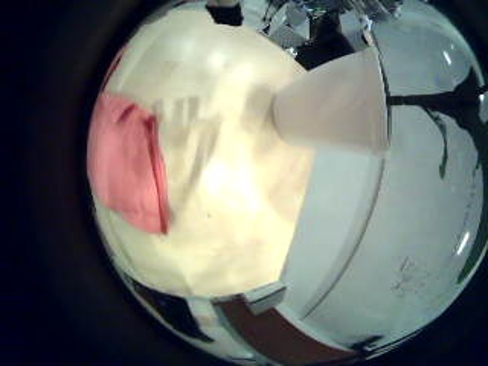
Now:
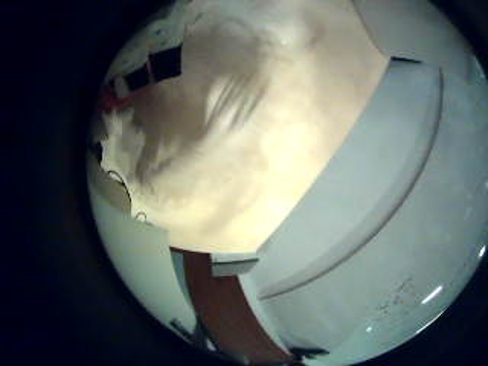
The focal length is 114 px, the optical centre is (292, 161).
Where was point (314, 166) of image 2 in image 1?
[290, 228]
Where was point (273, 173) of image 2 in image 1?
[271, 242]
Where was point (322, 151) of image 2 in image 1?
[290, 221]
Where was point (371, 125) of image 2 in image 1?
[331, 155]
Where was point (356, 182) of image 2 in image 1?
[334, 203]
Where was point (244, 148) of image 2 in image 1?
[256, 241]
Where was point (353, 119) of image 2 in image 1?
[301, 198]
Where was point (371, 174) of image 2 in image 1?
[343, 194]
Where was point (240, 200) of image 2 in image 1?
[261, 257]
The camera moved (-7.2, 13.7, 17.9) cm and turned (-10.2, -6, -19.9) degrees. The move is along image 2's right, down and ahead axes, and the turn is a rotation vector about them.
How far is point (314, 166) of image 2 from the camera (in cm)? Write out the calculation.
Match in image 1: (290, 228)
Lens distortion: too large to triangulate
Depth by eye: about 19.0 cm
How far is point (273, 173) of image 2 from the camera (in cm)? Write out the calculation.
Match in image 1: (271, 242)
Lens distortion: too large to triangulate
Depth by eye: about 15.4 cm
